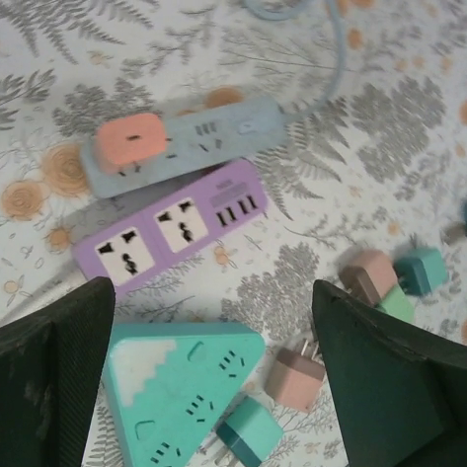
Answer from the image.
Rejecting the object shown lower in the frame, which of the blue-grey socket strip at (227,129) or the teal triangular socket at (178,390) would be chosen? The blue-grey socket strip
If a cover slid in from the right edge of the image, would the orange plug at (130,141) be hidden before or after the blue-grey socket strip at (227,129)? After
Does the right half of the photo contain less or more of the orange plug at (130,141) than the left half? Less
